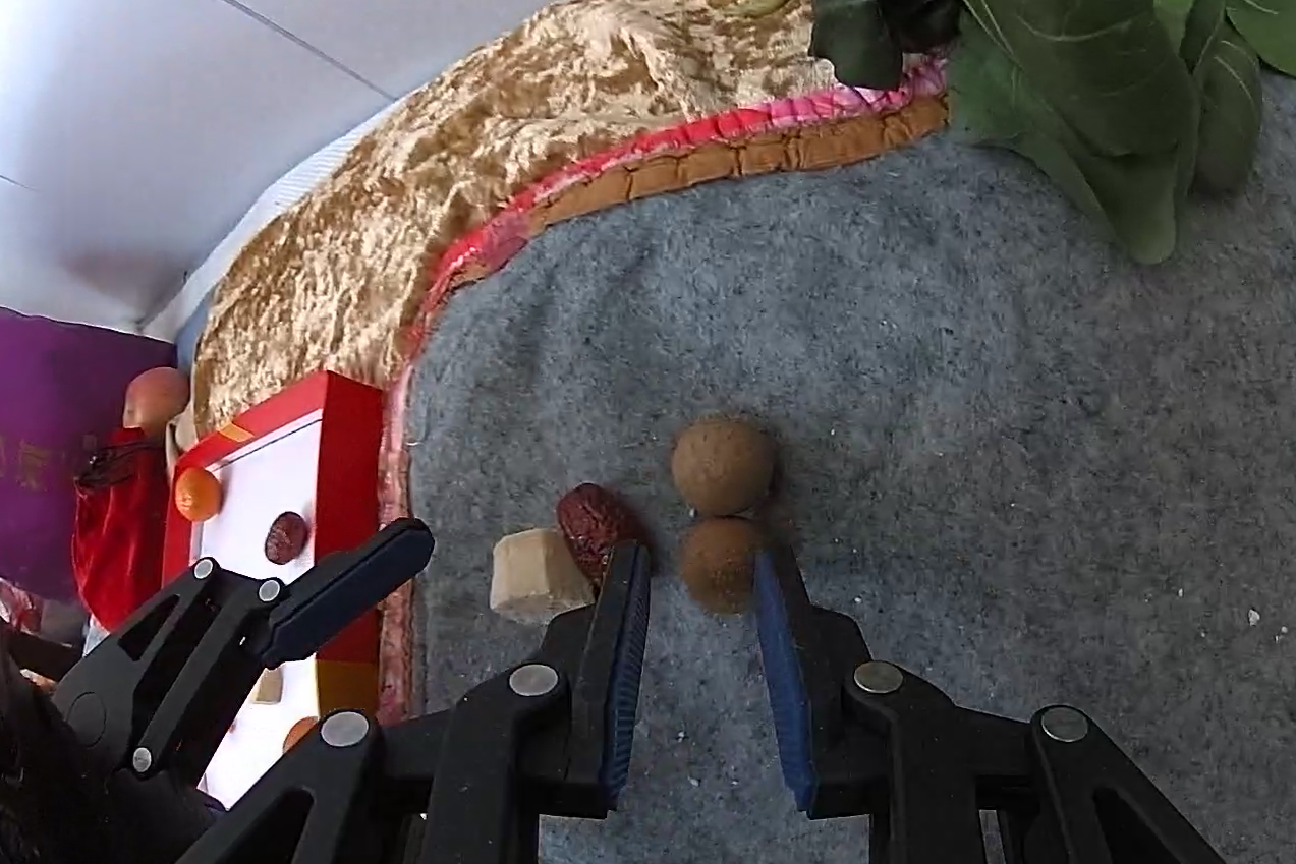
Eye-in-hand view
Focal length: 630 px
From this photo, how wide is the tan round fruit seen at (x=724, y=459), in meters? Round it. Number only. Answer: 0.02
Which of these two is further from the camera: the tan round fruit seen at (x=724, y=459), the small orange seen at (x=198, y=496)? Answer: small orange
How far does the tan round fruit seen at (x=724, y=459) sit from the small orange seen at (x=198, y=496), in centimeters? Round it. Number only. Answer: 37
